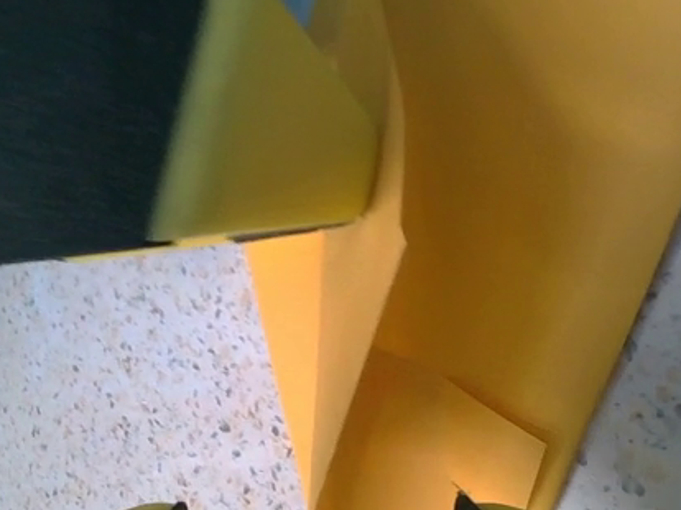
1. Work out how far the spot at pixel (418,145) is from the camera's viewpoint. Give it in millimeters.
That's 134 mm.
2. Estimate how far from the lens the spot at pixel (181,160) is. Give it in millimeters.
76 mm.
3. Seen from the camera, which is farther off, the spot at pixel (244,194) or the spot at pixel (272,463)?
The spot at pixel (272,463).
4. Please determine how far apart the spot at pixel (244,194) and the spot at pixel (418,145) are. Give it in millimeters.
About 61 mm.
